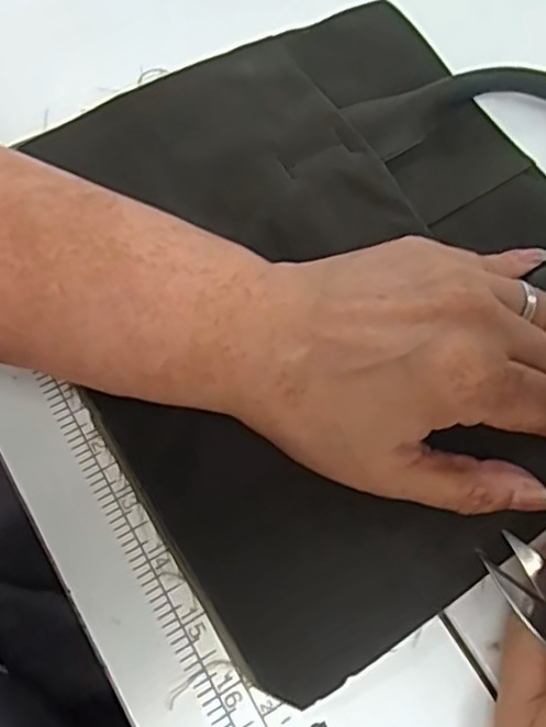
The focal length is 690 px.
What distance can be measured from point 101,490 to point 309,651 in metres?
0.093

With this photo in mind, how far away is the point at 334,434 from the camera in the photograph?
0.229 m

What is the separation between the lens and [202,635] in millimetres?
234

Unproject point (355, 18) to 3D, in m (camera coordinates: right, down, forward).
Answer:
(0.041, -0.170, 0.343)

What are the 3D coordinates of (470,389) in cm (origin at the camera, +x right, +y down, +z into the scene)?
(6.1, 0.8, 21.0)

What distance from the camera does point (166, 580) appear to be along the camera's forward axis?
24.1 cm

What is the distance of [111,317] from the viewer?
219 mm

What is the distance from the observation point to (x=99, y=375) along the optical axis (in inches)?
9.04

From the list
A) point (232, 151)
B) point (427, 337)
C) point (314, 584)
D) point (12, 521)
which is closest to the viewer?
point (427, 337)

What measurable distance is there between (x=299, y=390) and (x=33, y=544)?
26.0 centimetres

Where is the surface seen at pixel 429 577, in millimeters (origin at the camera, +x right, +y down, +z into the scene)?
(55, 75, 238)

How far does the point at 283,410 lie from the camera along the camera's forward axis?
0.756ft

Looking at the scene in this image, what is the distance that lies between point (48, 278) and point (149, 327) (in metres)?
0.034

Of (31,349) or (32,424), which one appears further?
(32,424)

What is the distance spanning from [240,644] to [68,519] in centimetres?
7.5

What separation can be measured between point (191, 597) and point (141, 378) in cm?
7.9

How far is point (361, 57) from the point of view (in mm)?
331

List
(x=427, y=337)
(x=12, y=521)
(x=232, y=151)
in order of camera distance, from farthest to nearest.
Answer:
(x=12, y=521)
(x=232, y=151)
(x=427, y=337)

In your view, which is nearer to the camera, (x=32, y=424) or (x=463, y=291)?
(x=463, y=291)

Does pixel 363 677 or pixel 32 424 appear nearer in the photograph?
pixel 363 677

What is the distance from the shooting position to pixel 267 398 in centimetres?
23.0

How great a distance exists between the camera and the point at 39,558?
41.5 centimetres

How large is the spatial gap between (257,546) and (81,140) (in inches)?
7.63
